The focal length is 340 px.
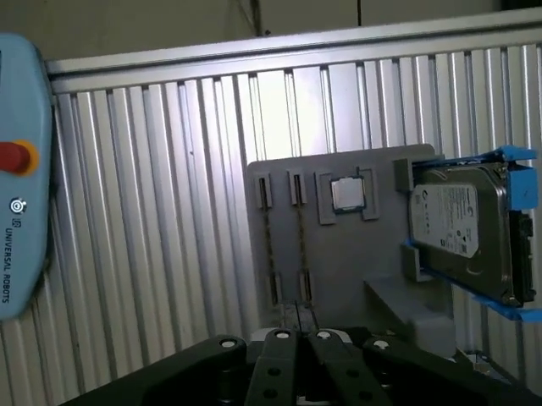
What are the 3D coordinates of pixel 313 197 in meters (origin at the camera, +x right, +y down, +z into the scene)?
(0.045, -0.010, 0.363)

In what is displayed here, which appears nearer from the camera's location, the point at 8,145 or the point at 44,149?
the point at 8,145

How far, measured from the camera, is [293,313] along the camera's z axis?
5.85 inches

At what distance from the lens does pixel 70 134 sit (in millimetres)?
368

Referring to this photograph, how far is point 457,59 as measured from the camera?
36.3cm

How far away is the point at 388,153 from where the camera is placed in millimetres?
362

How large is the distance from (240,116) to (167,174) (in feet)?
0.339

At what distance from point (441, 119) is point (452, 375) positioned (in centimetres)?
34.4

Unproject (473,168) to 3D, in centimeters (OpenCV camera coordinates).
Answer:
(15.0, -2.8, 24.6)

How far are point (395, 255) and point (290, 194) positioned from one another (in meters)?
0.134

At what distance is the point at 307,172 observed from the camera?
1.186ft

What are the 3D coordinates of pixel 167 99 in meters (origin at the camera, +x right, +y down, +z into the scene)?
(-0.115, -0.119, 0.368)

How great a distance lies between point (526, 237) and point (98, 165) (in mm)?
398

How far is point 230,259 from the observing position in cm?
37.8

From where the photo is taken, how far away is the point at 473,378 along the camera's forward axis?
0.086 metres

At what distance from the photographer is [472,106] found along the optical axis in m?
0.370

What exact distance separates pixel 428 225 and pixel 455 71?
18.0 centimetres

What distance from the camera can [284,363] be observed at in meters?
0.093

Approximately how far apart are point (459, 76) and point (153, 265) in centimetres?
40.0
